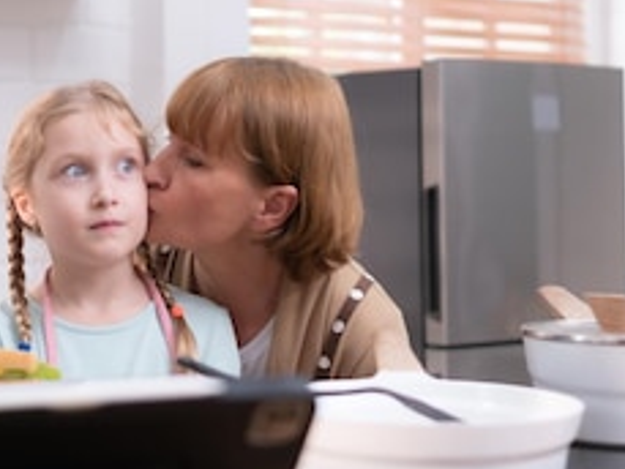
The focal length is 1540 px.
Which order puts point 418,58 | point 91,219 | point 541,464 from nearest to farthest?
point 541,464 < point 91,219 < point 418,58

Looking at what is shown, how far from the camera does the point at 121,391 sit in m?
0.70

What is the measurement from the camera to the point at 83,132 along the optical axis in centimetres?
206

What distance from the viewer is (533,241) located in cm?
382

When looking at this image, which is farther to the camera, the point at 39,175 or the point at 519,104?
the point at 519,104

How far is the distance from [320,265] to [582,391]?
0.66 metres

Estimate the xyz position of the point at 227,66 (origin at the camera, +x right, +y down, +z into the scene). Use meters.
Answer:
(-0.12, -0.24, 2.18)

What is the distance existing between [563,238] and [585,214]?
0.35 ft

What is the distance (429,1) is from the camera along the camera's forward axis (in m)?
4.59

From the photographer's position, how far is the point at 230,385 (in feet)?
2.37

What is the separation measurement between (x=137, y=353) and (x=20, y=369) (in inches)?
20.8

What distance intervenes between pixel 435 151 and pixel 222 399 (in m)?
2.95

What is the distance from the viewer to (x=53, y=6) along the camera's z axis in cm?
362

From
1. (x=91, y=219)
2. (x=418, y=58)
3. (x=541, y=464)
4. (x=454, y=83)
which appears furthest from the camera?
(x=418, y=58)

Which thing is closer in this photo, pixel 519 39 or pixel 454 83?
pixel 454 83

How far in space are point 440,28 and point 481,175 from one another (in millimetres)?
1041

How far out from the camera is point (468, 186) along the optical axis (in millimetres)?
3667

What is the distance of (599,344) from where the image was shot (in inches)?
61.3

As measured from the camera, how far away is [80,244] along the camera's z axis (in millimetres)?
2062

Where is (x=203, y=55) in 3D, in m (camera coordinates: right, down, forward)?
(-0.27, -0.44, 3.75)

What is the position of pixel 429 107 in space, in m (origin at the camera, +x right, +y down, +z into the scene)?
(0.27, -0.30, 3.64)

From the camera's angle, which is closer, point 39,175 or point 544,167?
point 39,175

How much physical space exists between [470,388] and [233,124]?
0.77 meters
